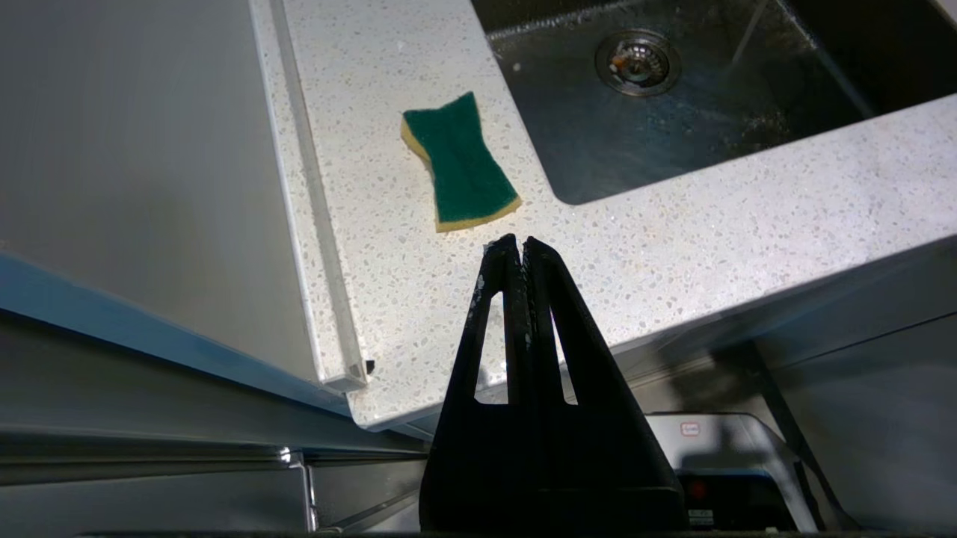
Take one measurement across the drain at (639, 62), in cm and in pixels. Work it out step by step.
True size: about 10.7 cm
Endpoints: (595, 62), (679, 62)
Size in the image = 679 - 595 = 84 px
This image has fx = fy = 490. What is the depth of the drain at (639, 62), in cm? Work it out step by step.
Distance from the camera = focal length * true size / size in the image = 490 * 10.7 / 84 = 62.4 cm
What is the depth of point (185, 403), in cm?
18.5
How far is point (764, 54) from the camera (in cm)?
62.3
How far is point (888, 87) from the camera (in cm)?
52.2
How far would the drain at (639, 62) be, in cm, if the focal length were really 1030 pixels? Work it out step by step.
Distance from the camera = focal length * true size / size in the image = 1030 * 10.7 / 84 = 131.2 cm
